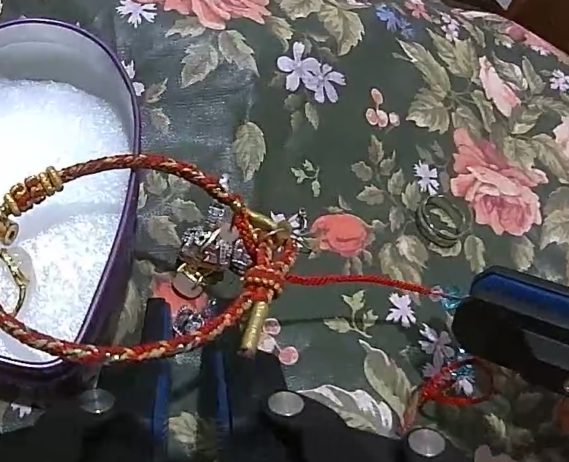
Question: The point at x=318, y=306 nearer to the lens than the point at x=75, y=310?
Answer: no

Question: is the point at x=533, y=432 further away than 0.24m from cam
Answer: no

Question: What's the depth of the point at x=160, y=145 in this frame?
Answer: around 0.144m

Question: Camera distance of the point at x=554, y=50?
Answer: around 0.267m

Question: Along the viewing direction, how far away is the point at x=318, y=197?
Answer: around 0.163m

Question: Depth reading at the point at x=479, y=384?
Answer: around 0.147m

